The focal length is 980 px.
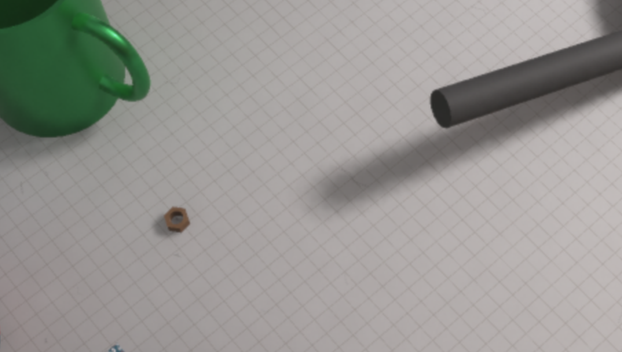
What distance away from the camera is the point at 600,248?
1.844 feet

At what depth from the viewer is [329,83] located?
61.5cm

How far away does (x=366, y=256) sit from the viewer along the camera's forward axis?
56.5cm

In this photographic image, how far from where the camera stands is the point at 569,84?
0.551 meters

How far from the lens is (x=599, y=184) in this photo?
57.9 cm

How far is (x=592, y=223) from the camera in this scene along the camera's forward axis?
569mm
